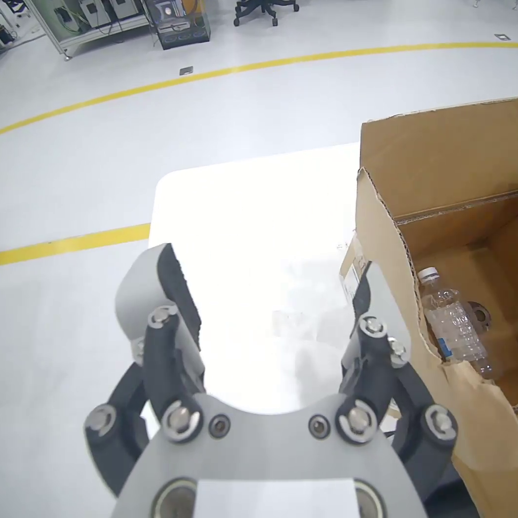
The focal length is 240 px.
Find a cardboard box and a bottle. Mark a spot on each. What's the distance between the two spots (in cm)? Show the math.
Cardboard box: at (458, 189), depth ≈ 28.5 cm
Bottle: at (447, 317), depth ≈ 35.5 cm
Gap across the image ≈ 18.2 cm
Depth gap = 35.5 − 28.5 = 7.0 cm
Total distance = √(gap across the image² + depth gap²) = √(18.2² + 7.0²) = 19.5 cm
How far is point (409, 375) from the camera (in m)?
0.08
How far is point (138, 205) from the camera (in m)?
1.37
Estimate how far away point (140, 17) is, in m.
2.16
